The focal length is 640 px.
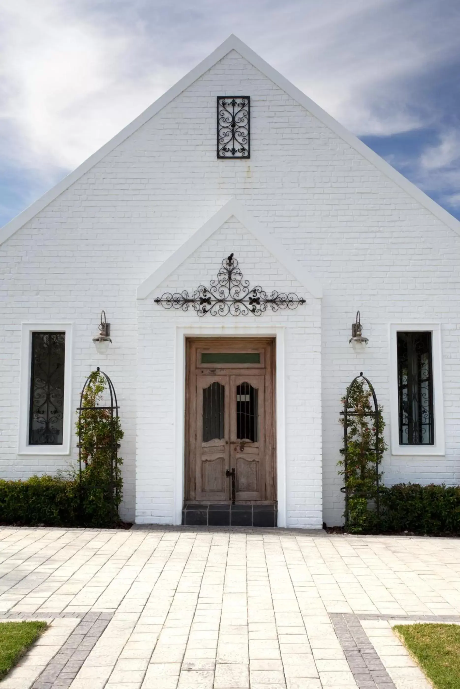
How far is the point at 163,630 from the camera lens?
5.02 meters

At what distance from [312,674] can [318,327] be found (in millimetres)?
5789

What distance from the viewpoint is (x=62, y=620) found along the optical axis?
521cm

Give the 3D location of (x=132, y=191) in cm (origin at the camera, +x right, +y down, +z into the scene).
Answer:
(-159, -251, 1044)

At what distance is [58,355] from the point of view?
10336 mm

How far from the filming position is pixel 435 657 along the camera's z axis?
446cm

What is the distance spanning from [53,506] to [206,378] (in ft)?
9.79

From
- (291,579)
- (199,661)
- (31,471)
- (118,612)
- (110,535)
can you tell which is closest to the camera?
(199,661)

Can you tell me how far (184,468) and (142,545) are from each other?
2.16 m

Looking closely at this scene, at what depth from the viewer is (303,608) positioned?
5.59 meters

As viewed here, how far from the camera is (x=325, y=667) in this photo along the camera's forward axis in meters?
4.38

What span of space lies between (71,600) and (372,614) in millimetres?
2654

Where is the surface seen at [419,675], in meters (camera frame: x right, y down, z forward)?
(1.27, 2.23, 4.28)

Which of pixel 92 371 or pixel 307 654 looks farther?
pixel 92 371

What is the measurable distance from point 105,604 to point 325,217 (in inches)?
273

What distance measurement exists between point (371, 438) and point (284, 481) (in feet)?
4.90

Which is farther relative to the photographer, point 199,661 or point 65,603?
point 65,603

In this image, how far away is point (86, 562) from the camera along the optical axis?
7.05 m

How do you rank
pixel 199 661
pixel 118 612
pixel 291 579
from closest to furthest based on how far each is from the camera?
pixel 199 661 < pixel 118 612 < pixel 291 579

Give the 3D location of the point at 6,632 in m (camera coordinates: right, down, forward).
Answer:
(-1.68, 2.16, 4.77)

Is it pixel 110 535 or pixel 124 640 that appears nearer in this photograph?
pixel 124 640

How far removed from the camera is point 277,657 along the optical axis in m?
4.52

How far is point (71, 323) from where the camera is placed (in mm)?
10211
